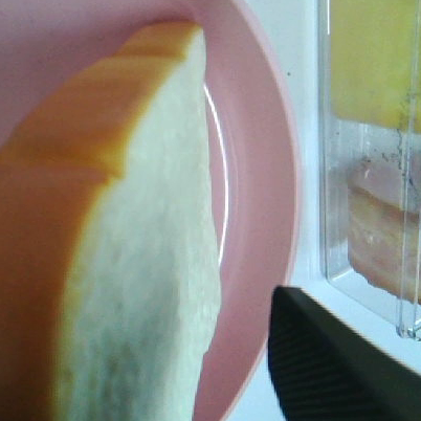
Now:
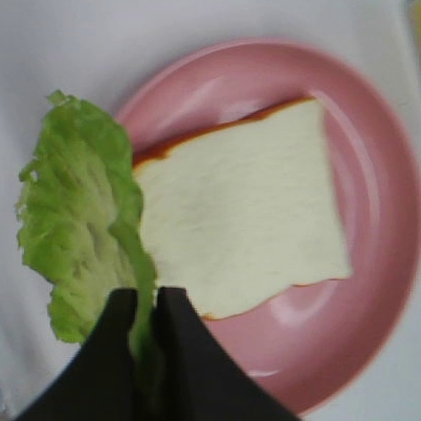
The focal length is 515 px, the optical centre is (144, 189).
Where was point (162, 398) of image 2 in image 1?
on the gripper
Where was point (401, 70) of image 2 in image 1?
[302, 20]
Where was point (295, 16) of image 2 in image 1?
out of view
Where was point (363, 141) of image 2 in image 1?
[231, 128]
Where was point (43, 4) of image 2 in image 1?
out of view
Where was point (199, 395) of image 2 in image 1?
on the gripper
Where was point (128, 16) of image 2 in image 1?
out of view
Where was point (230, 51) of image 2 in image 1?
out of view
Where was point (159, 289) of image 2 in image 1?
on the gripper
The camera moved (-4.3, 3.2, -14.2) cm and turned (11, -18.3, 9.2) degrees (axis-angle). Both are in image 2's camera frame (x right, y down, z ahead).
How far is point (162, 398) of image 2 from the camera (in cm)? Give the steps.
Match in image 1: it moves with the camera, so can't triangulate
Depth: about 9.6 cm
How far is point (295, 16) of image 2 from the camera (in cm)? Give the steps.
Match in image 1: out of view, so can't triangulate
Depth: about 31.9 cm
